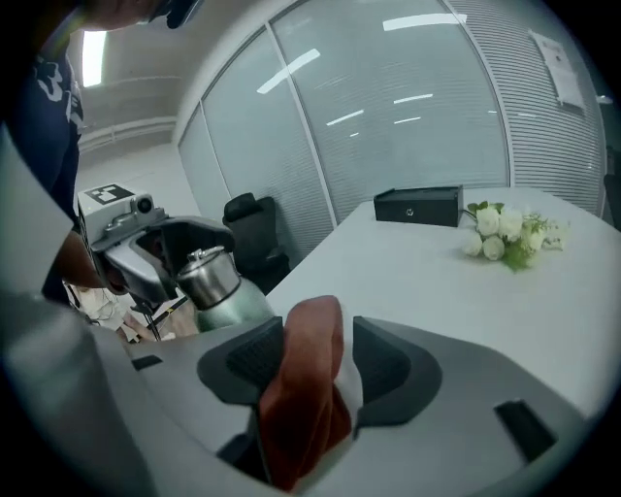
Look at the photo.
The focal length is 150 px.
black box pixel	(416, 206)
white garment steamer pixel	not in view
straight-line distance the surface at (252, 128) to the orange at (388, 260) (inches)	orange not visible
